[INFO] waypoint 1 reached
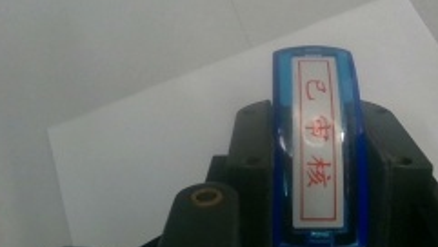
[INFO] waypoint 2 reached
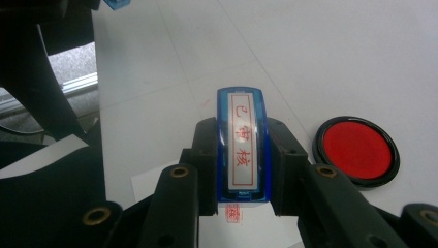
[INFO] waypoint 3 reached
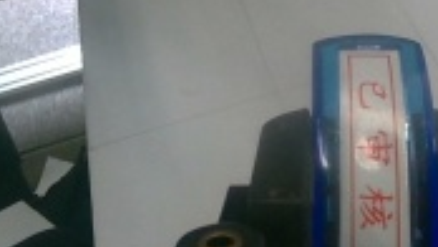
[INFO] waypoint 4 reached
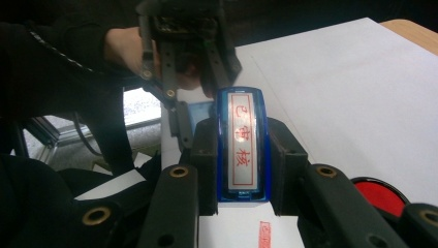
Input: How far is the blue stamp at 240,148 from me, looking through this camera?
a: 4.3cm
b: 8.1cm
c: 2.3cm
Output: b
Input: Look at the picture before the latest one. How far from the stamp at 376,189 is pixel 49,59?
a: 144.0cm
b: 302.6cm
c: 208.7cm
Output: a
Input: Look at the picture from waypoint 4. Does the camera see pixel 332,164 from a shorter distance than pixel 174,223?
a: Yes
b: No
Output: b
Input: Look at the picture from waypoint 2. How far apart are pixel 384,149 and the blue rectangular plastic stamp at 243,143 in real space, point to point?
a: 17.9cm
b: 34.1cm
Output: a
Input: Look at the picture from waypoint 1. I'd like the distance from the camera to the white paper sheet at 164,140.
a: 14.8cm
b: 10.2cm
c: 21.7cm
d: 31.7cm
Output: a
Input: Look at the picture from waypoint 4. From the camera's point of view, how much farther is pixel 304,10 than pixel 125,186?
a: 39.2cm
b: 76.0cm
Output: b
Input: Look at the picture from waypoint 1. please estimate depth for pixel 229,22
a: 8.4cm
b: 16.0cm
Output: b
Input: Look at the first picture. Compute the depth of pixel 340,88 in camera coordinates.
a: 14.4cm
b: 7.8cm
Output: b
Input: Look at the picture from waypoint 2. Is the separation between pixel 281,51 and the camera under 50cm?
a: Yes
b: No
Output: a
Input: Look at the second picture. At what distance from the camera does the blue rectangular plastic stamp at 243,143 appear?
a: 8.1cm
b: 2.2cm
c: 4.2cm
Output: a
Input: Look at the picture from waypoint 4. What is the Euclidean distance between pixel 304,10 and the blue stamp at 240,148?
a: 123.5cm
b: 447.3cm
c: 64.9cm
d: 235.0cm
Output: a
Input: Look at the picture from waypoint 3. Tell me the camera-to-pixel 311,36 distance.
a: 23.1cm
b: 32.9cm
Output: b
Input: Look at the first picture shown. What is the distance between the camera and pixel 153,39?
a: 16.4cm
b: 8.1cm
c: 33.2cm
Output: a
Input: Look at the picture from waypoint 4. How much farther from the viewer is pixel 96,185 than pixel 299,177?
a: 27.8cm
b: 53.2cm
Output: a
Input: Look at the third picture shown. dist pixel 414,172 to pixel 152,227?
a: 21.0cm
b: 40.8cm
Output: a
